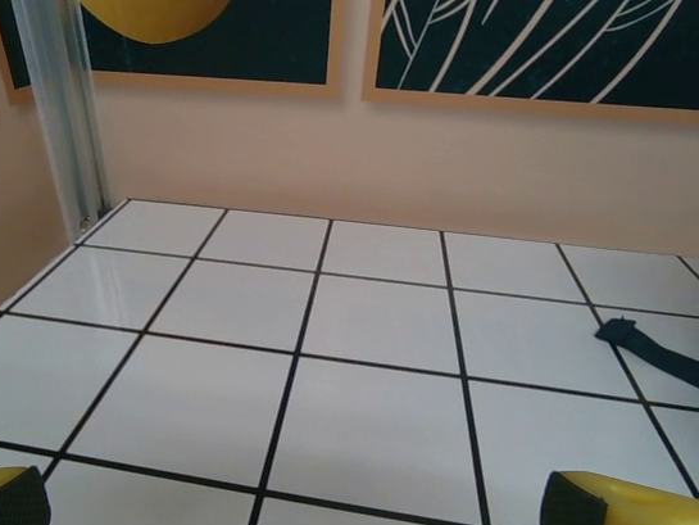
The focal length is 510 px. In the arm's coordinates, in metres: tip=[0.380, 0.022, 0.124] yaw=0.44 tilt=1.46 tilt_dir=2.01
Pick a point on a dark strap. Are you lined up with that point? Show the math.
Dark strap: at (652, 348)
Where the gripper would land, going straight down: below the picture
Gap right in the picture ≈ 0.234 m
Gap up in the picture ≈ 0.198 m
Picture right, in the arm's axes = (cos(yaw), sin(yaw)) = (cos(0.44), sin(0.44)) = (0.905, 0.426)
Picture up, in the arm's axes = (-sin(yaw), cos(yaw)) = (-0.426, 0.905)
Move = gap right · picture right + gap up · picture up = 0.234 · (0.905, 0.426) + 0.198 · (-0.426, 0.905) = (0.127, 0.279) m
Target = tip + move = (0.380, 0.022) + (0.127, 0.279) = (0.507, 0.301) m
Distance to move = √(0.127² + 0.279²) = 0.307 m
Lined up (within 0.02 m)? 0.307 ≥ 0.02, so no
